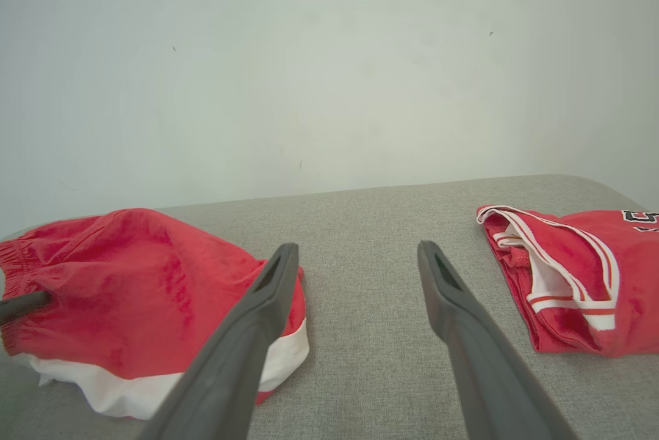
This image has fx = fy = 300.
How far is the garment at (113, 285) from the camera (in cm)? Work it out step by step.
Actual size ≈ 13.9 cm
Opposite edges: (65, 380), (152, 211)
Size in the image = sqrt((152 - 65)^2 + (380 - 211)^2) = 190 px
Depth = focal length * actual size / size in the image = 300 * 13.9 / 190 = 21.9 cm
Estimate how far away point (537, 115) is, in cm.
57.0
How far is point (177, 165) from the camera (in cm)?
64.6
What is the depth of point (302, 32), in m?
0.52
